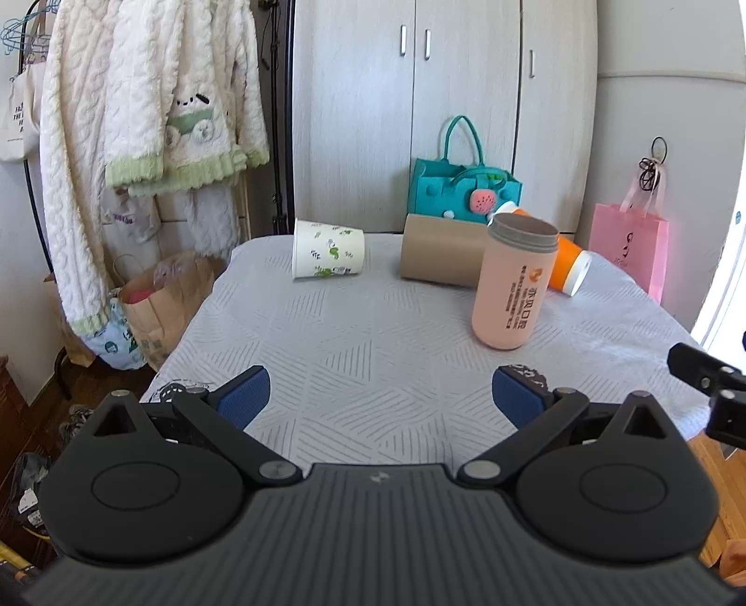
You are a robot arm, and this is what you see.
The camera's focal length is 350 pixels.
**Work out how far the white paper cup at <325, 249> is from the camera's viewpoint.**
Roughly 15.0 in

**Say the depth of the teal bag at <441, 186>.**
Roughly 32.9 in

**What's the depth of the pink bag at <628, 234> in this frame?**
Roughly 33.2 in

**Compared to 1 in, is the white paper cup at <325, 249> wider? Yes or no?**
Yes

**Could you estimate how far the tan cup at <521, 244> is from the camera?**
Roughly 9.7 in

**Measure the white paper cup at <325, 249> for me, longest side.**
Roughly 3.2 in

